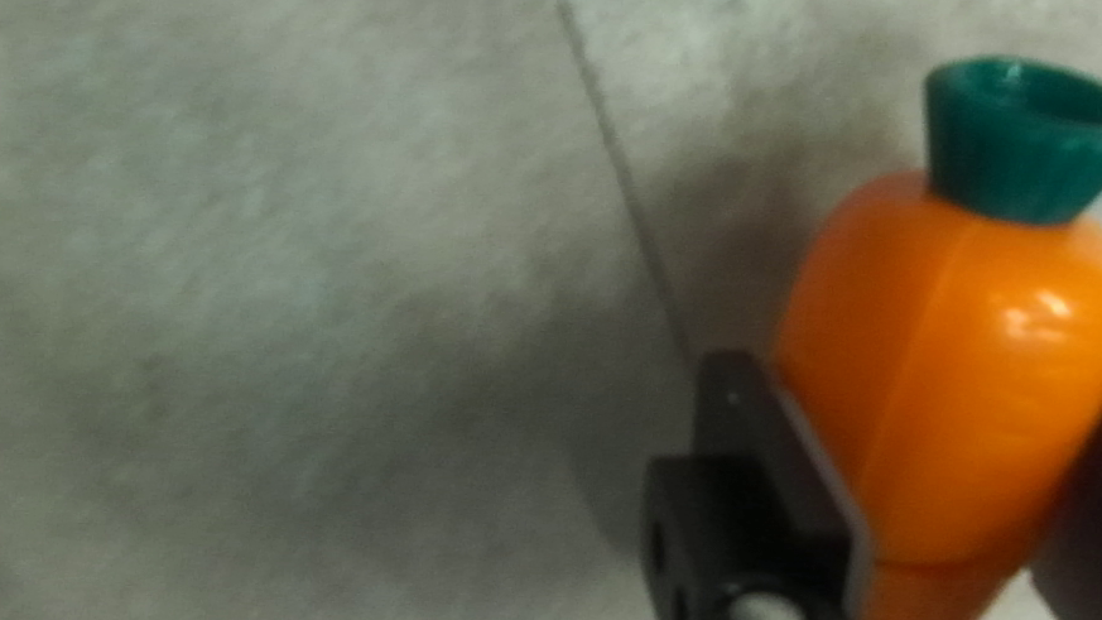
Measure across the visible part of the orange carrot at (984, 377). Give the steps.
Physical size ≈ 3.3 cm
Endpoints: (796, 281), (1090, 431)
Size in pixels = √((1090 - 796)² + (431 - 281)²) = 330 px
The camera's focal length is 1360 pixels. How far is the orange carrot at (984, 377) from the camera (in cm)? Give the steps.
Depth = focal length · physical size / size in pixels = 1360 · 3.3 / 330 = 13.6 cm
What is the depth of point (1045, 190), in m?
0.129
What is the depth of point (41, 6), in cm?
15.6
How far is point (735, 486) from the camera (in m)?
0.138
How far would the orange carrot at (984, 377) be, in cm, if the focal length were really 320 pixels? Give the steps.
Depth = focal length · physical size / size in pixels = 320 · 3.3 / 330 = 3.2 cm
